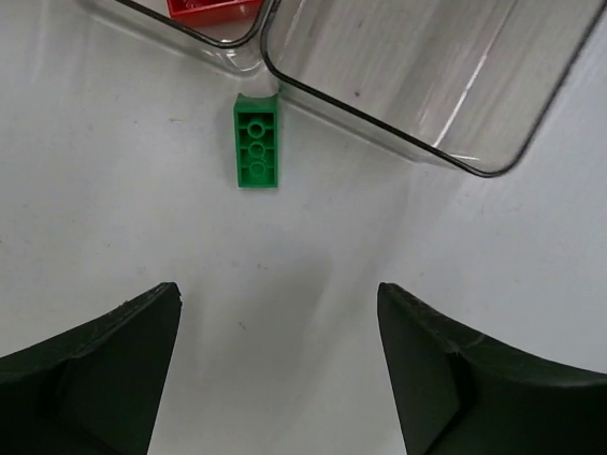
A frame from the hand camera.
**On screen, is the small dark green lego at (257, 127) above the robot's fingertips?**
Yep.

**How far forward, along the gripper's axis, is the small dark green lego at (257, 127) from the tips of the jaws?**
About 50 mm.

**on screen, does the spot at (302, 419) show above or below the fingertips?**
Below.

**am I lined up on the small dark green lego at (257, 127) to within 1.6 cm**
Nope.

